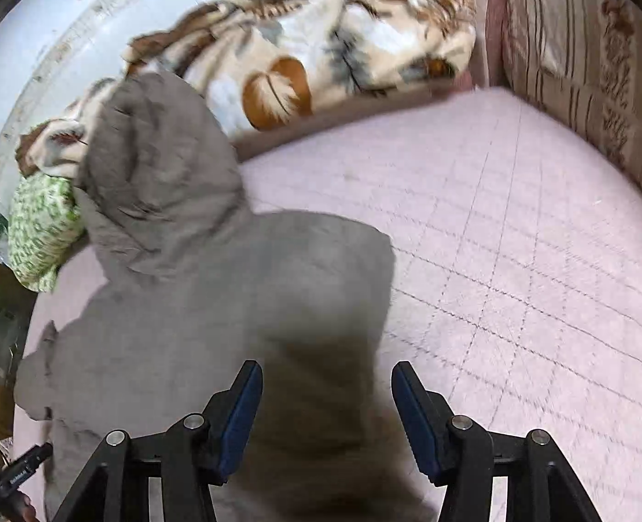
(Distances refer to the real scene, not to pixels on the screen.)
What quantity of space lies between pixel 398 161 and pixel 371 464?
30.1 centimetres

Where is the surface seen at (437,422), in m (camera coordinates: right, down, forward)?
(0.035, 0.047, 0.068)

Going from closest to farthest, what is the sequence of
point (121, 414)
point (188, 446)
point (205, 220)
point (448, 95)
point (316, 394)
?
point (188, 446) < point (316, 394) < point (121, 414) < point (205, 220) < point (448, 95)

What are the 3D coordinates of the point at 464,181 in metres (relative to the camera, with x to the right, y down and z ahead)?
(0.146, -0.086, 0.258)

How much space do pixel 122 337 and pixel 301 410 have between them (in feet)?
0.67

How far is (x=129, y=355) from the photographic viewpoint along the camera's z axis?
0.668 feet

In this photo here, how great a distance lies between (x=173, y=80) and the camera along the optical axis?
0.881ft

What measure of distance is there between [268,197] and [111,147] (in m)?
0.25

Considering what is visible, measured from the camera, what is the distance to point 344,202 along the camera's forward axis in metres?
0.29

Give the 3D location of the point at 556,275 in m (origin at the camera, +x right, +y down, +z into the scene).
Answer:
(0.189, 0.005, 0.168)

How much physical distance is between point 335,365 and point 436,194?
0.649ft

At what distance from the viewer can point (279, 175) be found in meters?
0.38

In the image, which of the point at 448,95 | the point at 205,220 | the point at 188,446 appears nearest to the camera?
the point at 188,446

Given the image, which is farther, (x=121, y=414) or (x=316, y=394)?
(x=121, y=414)

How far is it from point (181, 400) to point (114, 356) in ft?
0.38

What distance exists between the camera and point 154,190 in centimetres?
33.2

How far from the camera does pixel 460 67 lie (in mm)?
318

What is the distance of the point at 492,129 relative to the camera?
0.30m

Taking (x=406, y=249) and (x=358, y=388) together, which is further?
(x=406, y=249)

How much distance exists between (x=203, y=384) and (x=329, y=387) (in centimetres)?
8.7

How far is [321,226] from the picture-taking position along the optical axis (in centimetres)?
19.7

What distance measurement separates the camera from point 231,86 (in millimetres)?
371
